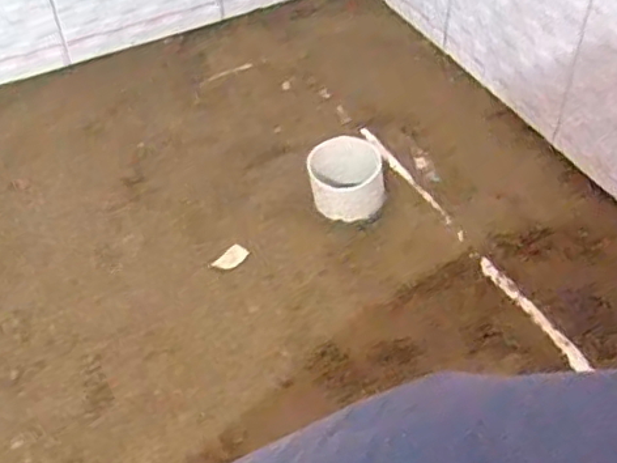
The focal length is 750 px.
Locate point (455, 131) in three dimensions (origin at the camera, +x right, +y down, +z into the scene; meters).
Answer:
(0.208, -0.141, 1.047)

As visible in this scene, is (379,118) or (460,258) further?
(379,118)

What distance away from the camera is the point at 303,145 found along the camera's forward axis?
1025 millimetres

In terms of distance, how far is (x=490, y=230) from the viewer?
90.9 cm

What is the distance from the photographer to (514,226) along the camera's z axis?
35.39 inches

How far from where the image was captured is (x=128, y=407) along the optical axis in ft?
2.469

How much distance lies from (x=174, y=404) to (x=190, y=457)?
59mm

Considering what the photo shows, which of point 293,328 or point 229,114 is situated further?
point 229,114

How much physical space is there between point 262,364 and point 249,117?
0.414 meters

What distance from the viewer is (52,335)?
0.816 metres

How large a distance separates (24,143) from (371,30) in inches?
21.68

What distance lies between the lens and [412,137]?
103.1cm

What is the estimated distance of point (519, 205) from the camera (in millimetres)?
935

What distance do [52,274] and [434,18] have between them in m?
0.669

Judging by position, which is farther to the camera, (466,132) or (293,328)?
(466,132)

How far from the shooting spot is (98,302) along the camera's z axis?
2.782ft

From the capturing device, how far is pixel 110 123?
41.86 inches

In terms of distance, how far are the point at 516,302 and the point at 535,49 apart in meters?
0.330

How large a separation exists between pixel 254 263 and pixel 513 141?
39.8 centimetres

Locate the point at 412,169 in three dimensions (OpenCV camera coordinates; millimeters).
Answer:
(140, -83, 1000)

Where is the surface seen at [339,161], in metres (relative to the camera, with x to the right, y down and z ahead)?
(0.039, -0.086, 0.919)
